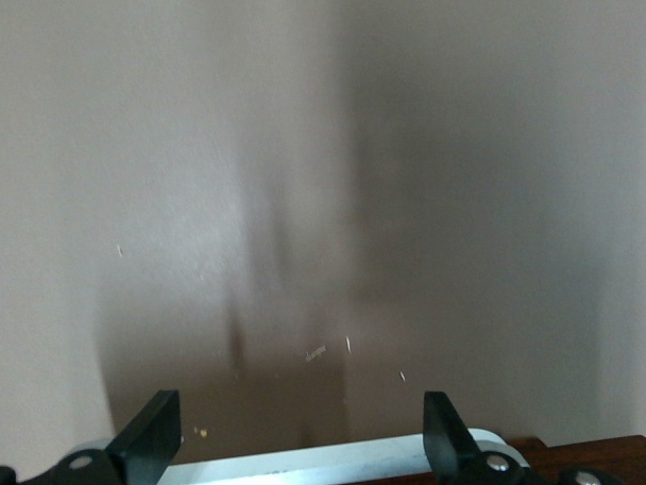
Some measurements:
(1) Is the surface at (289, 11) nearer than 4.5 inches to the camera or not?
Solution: no
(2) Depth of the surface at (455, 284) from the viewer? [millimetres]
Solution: The depth is 290 millimetres.
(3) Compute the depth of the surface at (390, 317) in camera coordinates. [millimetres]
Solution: Somewhere near 291 millimetres.
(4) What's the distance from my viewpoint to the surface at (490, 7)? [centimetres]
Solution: Roughly 26.6 centimetres.
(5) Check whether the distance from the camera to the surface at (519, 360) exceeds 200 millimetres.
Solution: yes
